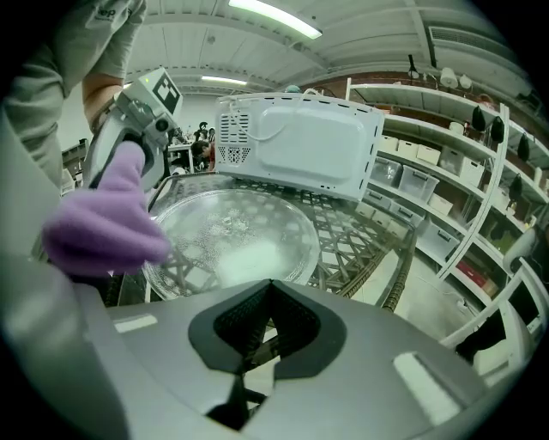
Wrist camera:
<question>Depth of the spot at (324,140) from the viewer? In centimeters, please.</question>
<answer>Maybe 25.0 centimeters.</answer>
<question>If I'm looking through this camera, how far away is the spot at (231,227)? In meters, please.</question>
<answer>Depth: 0.204 meters.</answer>
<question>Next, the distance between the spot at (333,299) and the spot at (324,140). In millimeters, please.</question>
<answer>Around 295 millimeters.</answer>
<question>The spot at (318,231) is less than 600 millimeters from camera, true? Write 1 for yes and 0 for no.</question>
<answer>1</answer>
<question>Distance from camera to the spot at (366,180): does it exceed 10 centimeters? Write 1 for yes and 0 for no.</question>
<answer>1</answer>
